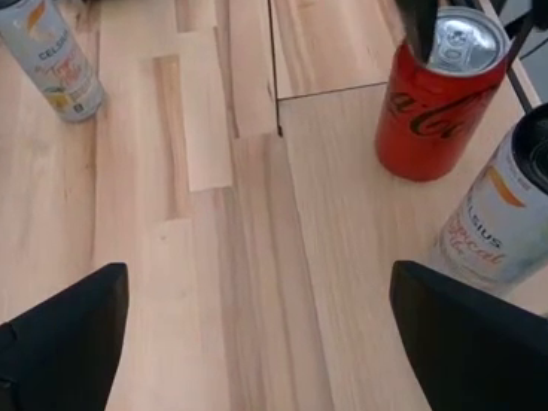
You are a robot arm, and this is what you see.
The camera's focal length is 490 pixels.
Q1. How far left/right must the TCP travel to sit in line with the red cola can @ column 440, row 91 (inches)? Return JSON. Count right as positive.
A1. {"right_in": 4.7}

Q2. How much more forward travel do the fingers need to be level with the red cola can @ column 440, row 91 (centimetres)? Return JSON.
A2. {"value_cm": 19.5}

